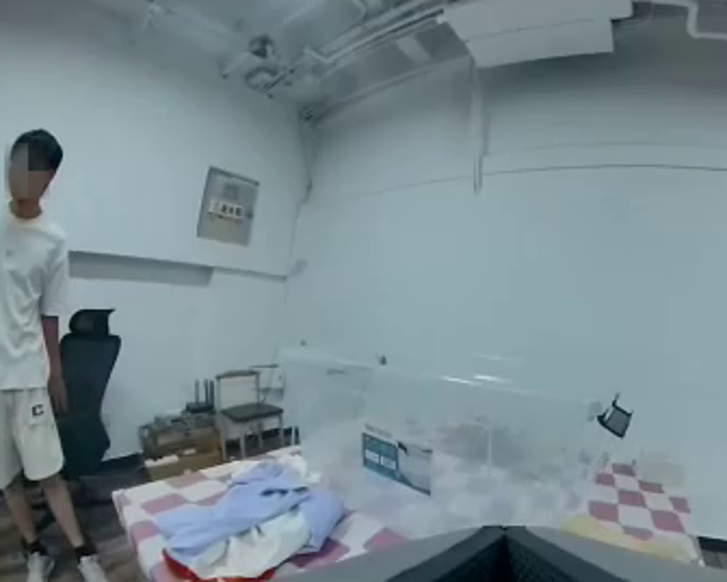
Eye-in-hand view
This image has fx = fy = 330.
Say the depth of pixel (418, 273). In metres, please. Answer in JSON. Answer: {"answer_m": 2.250}
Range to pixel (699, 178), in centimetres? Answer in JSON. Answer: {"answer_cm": 110.9}
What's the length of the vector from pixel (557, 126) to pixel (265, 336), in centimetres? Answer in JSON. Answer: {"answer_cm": 277.3}
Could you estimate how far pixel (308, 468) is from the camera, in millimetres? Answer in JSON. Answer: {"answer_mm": 621}
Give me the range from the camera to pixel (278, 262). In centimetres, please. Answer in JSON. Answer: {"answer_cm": 314.7}
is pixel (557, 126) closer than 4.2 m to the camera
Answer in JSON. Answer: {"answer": true}
